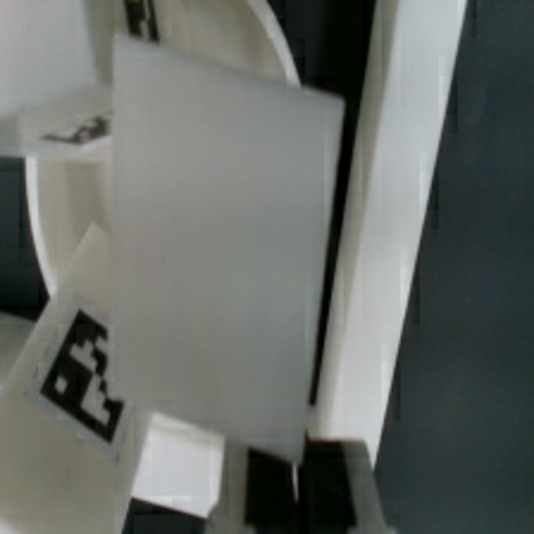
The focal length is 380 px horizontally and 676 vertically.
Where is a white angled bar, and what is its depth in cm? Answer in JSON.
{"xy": [413, 44], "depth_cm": 11.8}
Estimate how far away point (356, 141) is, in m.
0.148
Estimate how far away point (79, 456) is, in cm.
9.8
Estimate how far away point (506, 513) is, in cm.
19.2
